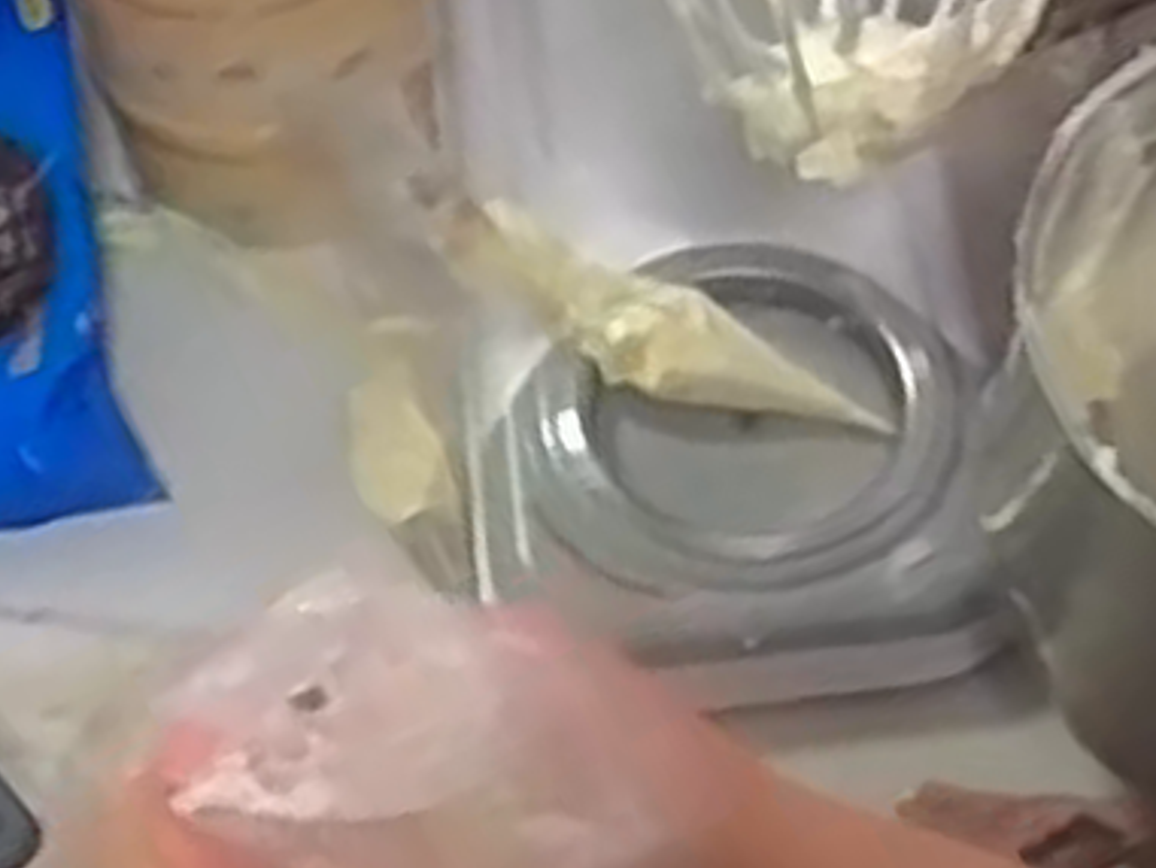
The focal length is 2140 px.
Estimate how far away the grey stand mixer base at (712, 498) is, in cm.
80.7
